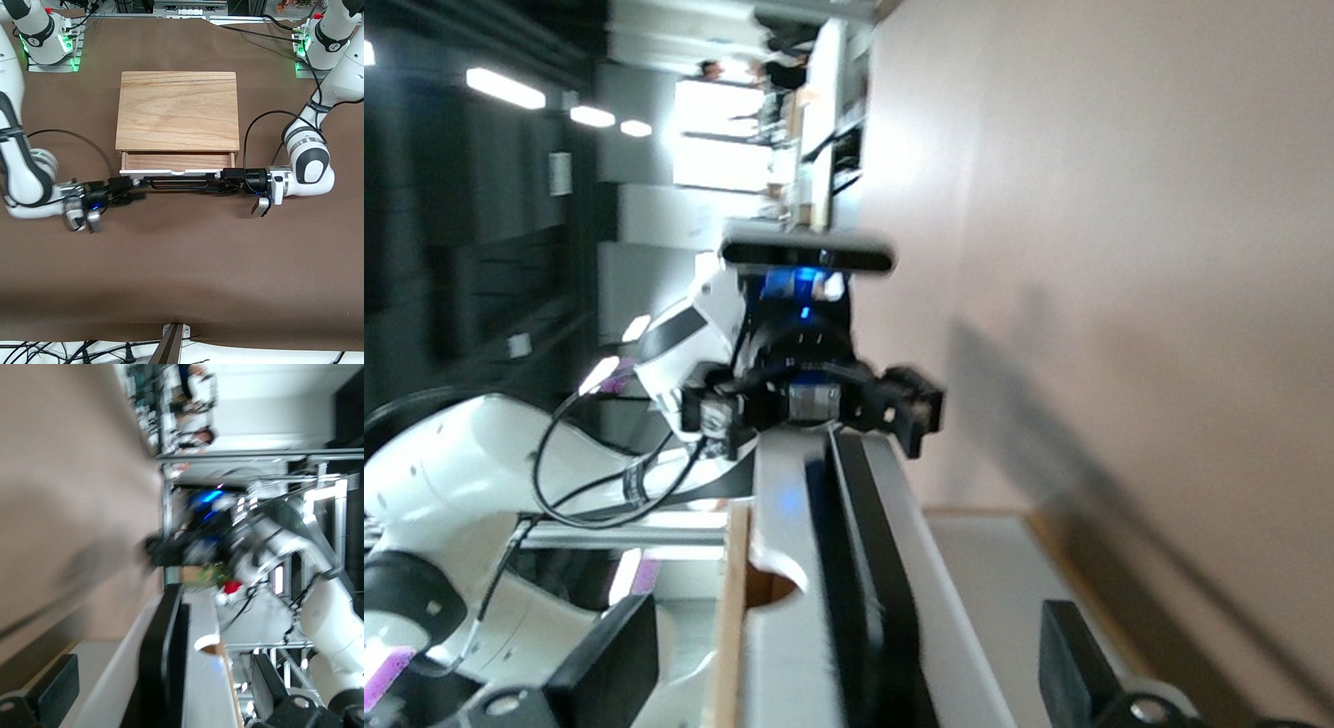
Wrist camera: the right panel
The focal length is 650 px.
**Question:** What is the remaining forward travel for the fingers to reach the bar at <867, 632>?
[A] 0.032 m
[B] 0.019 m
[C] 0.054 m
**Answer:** B

